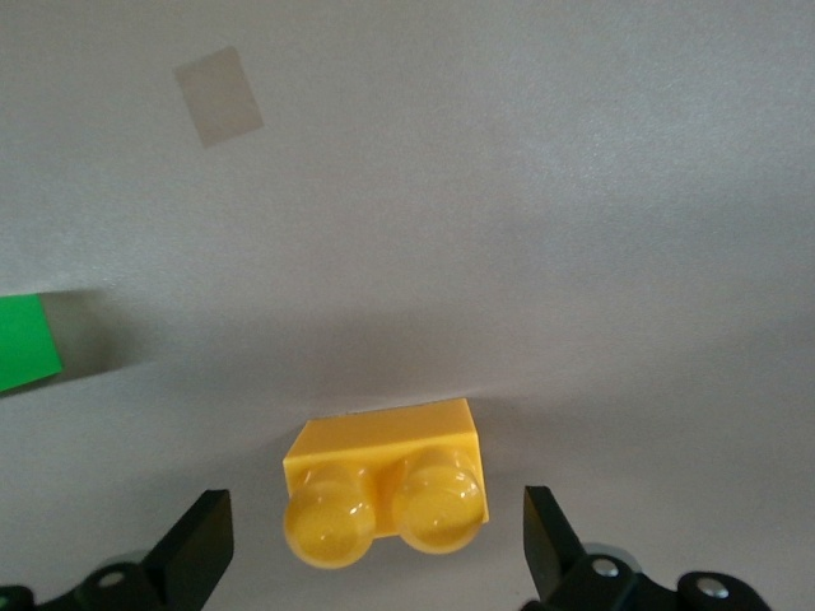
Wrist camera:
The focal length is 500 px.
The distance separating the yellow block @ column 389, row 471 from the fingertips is 0.6 inches.
